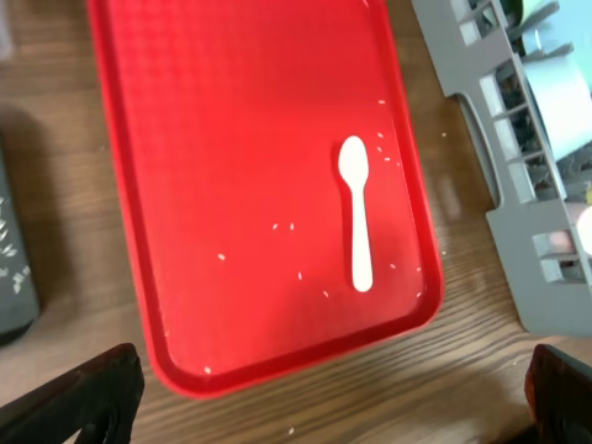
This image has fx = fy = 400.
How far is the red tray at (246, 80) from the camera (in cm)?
39.7
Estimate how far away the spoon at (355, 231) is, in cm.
41.3
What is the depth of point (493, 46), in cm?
42.2
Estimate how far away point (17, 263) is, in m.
0.300
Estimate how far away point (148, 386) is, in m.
0.329
